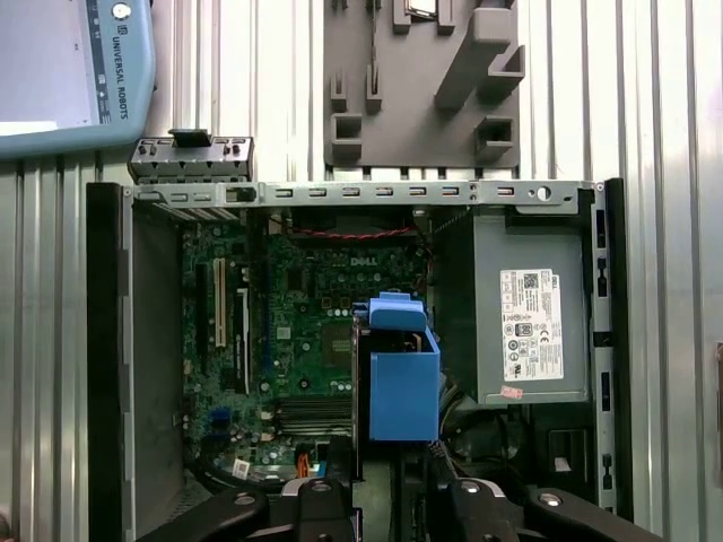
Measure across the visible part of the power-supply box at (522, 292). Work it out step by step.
True span ~ 12.8 cm
Edges: (522, 220), (522, 403)
Span in pixels = 403 - 220 = 183 px
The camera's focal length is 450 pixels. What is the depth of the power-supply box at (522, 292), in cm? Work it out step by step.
Depth = focal length * true span / span in pixels = 450 * 12.8 / 183 = 31.5 cm
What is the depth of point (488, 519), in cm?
9.5
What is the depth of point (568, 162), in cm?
47.8
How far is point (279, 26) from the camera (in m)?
0.470
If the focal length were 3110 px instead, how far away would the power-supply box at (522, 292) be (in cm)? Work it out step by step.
Depth = focal length * true span / span in pixels = 3110 * 12.8 / 183 = 217.5 cm
